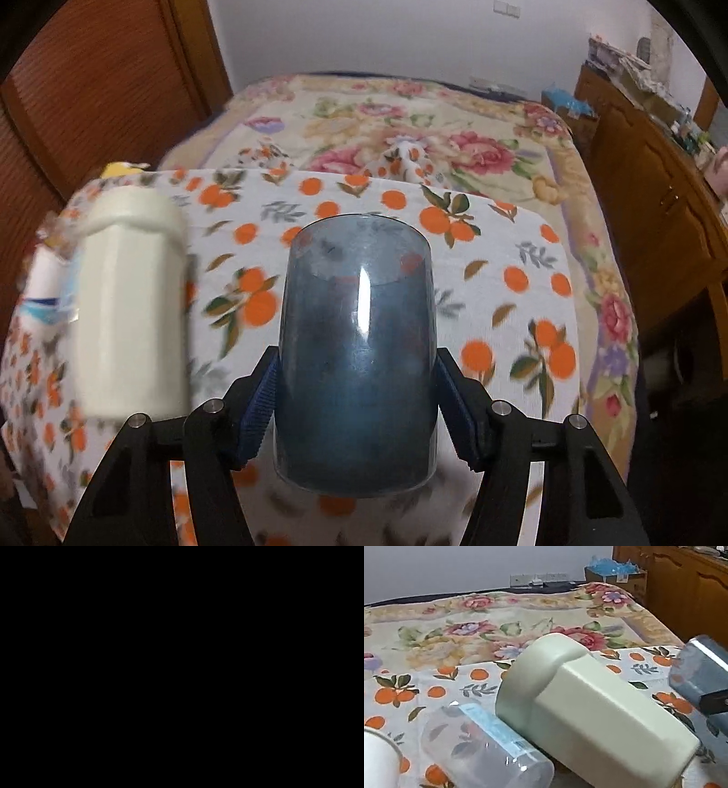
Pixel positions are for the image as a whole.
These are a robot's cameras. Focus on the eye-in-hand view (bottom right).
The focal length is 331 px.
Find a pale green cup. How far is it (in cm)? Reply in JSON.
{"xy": [597, 727], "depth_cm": 20.2}
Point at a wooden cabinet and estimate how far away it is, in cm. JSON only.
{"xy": [706, 582], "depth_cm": 136.0}
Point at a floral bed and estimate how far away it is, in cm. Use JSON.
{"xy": [473, 627], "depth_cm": 107.9}
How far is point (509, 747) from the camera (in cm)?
20.2
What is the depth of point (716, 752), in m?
0.274
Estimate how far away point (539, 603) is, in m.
1.263
